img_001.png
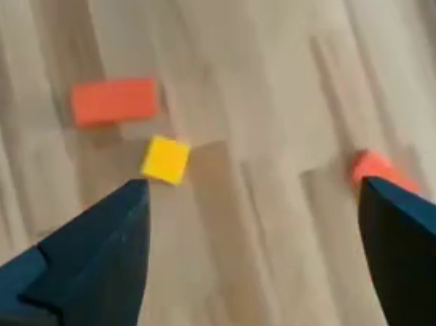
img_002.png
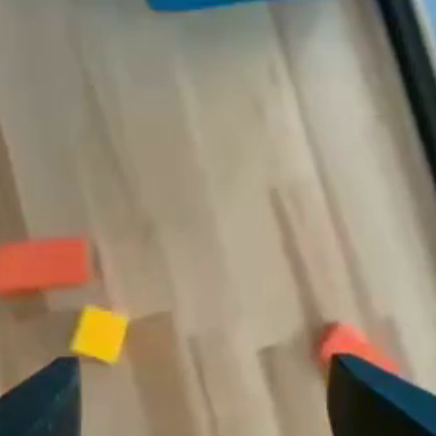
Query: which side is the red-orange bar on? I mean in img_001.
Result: Left
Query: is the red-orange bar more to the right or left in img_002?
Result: Left
